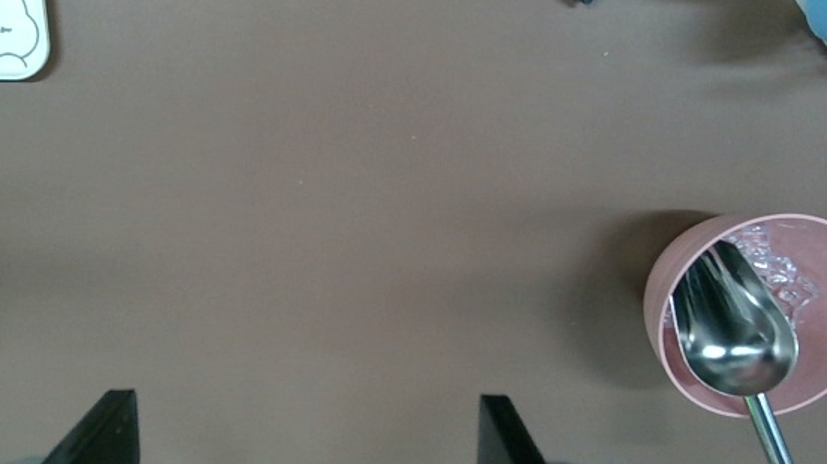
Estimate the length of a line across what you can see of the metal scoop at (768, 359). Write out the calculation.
Real span ≈ 7.8 cm
Edge pixels: (724, 393), (796, 339)
Span in the image = √((796 - 724)² + (393 - 339)²) = 90 px
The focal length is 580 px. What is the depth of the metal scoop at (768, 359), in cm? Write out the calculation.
Depth = focal length · real span / span in the image = 580 · 7.8 / 90 = 50.3 cm
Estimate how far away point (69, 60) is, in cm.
53.9
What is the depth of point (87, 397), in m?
0.622
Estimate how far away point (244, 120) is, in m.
0.553
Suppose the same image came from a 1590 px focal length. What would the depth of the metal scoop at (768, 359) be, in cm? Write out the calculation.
Depth = focal length · real span / span in the image = 1590 · 7.8 / 90 = 137.8 cm
